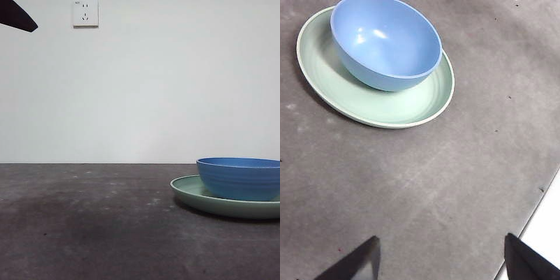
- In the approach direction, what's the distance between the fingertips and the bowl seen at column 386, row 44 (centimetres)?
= 37.5
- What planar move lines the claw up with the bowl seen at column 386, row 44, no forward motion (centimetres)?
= left 8.2 and up 7.7
